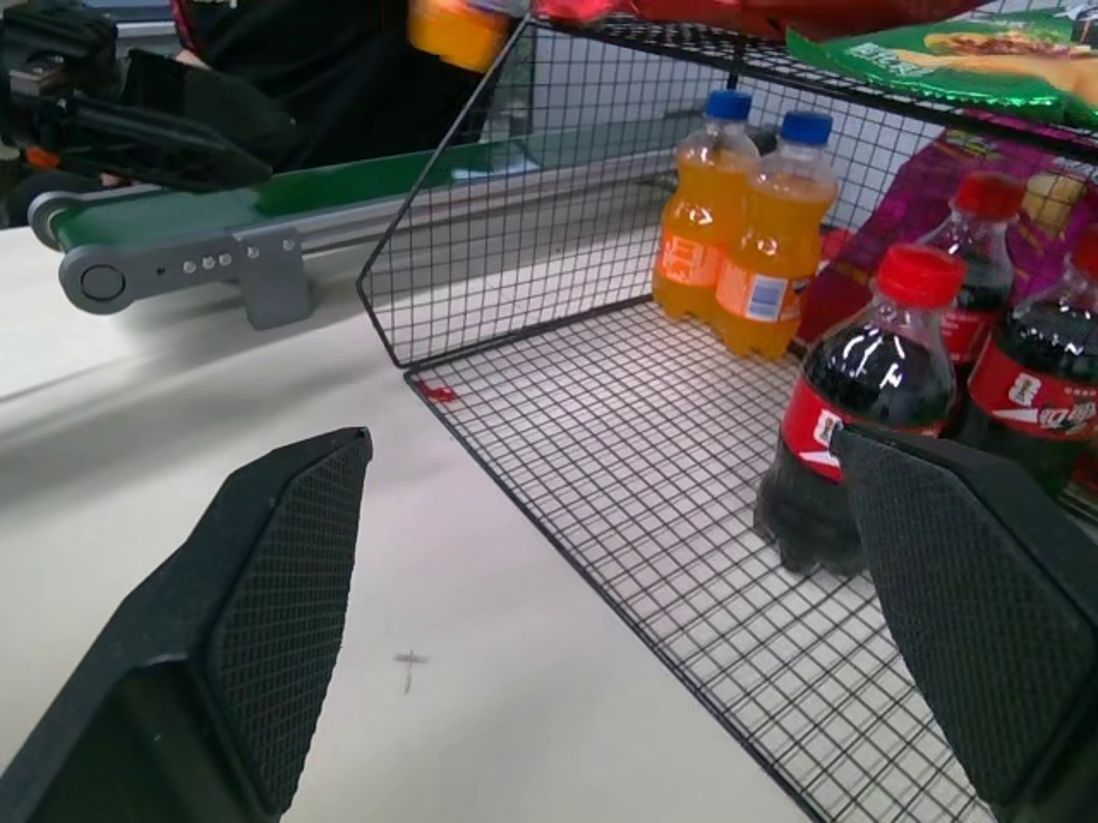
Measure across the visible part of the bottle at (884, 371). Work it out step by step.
Real size: about 15.0 cm
Edge pixels: (781, 554), (950, 258)
Size in the image = sqrt((950 - 781)^2 + (554 - 258)^2) = 341 px
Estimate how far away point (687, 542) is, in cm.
34.0
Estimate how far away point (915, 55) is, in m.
0.228
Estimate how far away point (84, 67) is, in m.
0.260
